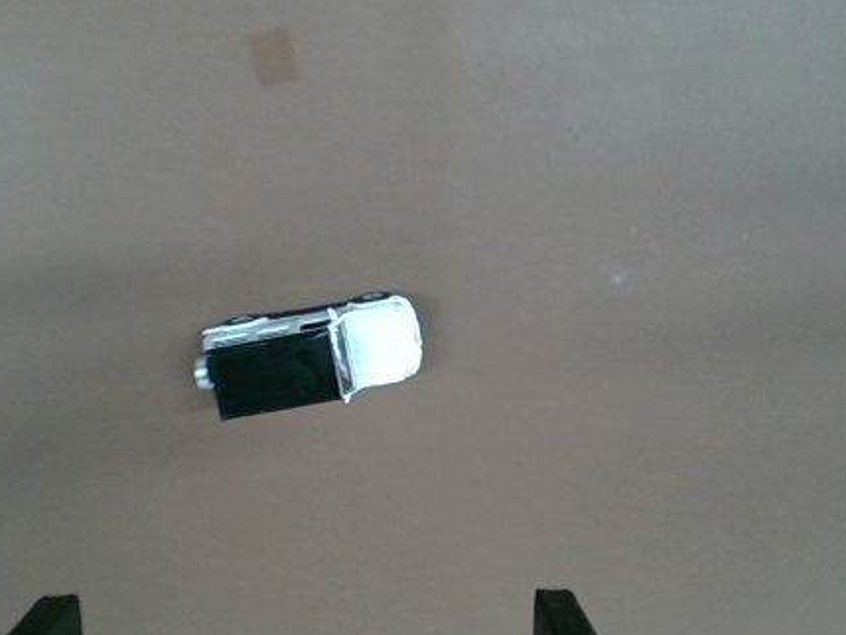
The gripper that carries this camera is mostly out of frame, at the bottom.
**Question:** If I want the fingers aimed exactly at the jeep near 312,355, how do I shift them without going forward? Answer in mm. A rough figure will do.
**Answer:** Left: 17 millimeters, up: 18 millimeters

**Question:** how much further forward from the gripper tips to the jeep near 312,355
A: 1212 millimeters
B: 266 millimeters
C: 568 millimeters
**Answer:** B

